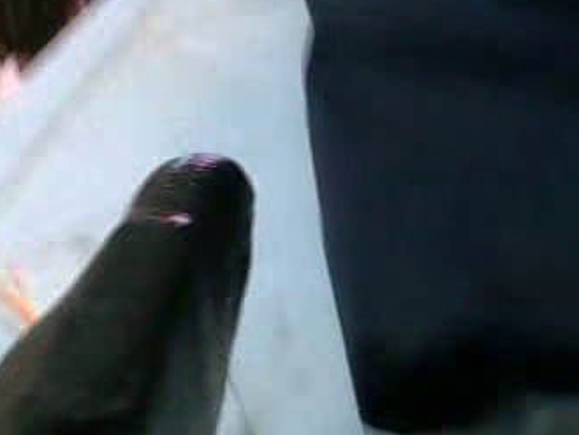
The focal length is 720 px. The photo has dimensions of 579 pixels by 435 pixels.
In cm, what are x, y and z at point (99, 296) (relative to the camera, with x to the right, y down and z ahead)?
(-1.8, 0.7, 7.2)

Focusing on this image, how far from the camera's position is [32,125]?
238 millimetres

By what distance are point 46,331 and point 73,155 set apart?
15.6 cm

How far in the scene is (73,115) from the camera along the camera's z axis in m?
0.24

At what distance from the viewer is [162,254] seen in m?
0.07

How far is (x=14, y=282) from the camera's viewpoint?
17.4 centimetres

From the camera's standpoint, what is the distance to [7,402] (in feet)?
0.22

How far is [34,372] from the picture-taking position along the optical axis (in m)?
0.07

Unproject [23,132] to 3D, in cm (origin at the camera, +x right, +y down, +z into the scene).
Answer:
(-8.2, -2.7, 23.4)

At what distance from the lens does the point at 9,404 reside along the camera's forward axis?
0.07m

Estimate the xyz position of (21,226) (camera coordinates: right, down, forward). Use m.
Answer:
(-0.066, 0.002, 0.192)

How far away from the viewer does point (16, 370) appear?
0.07m

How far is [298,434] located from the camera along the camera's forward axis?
0.12 metres
